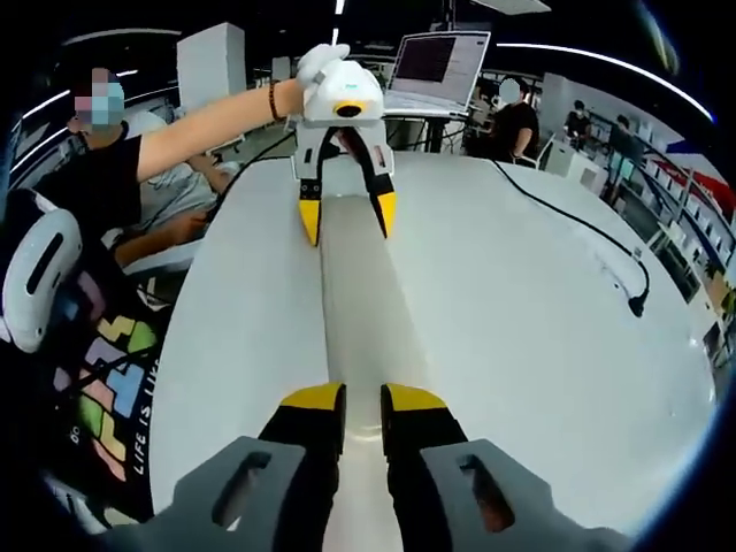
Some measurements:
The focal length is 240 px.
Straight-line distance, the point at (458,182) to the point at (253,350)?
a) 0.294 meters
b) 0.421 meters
b)
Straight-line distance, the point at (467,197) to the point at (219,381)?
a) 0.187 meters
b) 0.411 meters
b)
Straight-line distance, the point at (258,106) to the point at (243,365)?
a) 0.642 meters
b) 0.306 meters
b)
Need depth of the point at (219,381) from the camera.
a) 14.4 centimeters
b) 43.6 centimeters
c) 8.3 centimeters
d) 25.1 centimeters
a)
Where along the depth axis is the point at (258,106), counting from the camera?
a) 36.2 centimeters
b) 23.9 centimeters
b)
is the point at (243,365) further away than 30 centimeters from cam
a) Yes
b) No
b)
